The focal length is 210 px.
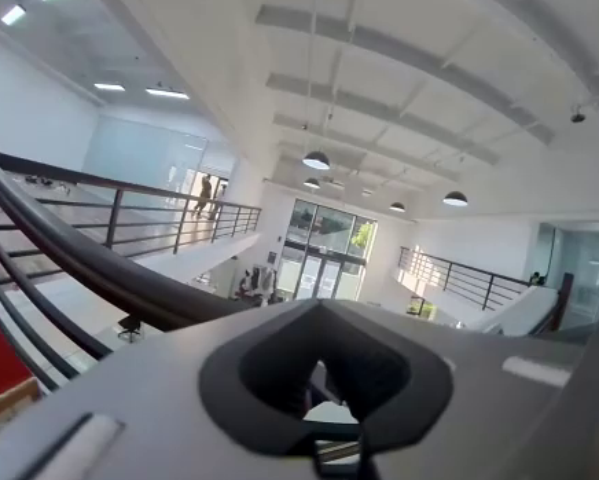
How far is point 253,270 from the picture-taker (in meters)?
7.30

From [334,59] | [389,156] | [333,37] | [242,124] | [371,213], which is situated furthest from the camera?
[371,213]

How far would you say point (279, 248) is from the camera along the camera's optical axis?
7.45m

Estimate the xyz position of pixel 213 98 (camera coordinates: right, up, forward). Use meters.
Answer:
(-1.110, 1.705, 2.143)

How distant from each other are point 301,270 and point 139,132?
6.63 metres

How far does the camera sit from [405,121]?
10.454ft

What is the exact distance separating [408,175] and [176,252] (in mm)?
5943

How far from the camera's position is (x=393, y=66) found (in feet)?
7.03

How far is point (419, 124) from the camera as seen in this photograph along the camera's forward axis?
3171 mm

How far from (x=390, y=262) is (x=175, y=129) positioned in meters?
7.92

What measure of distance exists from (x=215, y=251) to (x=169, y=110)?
3949 millimetres

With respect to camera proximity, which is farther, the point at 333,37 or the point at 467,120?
the point at 467,120

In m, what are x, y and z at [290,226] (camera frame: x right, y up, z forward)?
(-0.324, 0.484, 7.470)

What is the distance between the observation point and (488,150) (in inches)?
120.68

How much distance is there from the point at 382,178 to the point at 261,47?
482.6 cm

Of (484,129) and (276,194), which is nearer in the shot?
(484,129)

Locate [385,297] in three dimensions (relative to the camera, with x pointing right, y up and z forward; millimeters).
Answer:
(3151, -2234, 7440)

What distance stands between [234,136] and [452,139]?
418.1 centimetres

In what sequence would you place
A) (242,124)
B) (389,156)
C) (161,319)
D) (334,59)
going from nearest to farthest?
(161,319) → (334,59) → (242,124) → (389,156)

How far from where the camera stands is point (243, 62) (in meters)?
2.30

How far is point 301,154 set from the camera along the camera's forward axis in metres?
6.46

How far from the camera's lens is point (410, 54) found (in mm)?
1800
